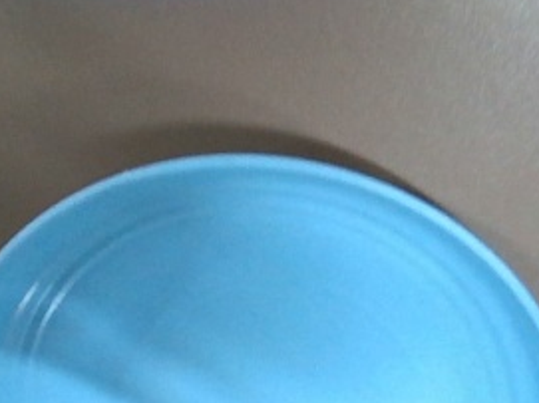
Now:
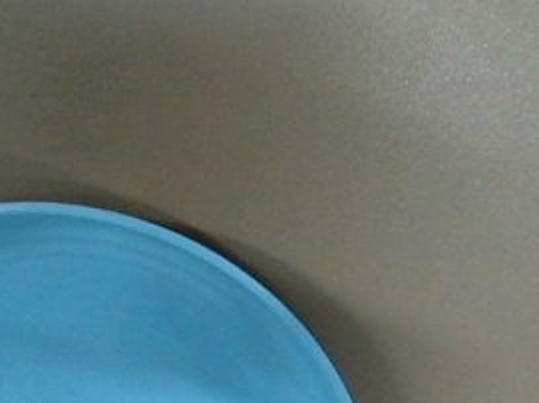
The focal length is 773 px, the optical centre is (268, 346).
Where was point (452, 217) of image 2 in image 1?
out of view
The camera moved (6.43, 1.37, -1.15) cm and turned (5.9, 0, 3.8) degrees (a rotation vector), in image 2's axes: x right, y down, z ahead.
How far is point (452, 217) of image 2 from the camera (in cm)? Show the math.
Match in image 1: out of view, so can't triangulate
Depth by eye ≈ 23.0 cm
